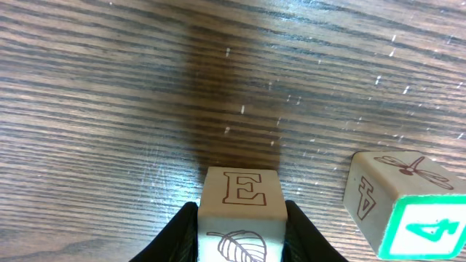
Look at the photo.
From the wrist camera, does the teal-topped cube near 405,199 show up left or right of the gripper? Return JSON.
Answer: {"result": "right"}
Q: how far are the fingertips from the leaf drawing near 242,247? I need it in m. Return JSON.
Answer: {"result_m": 0.015}
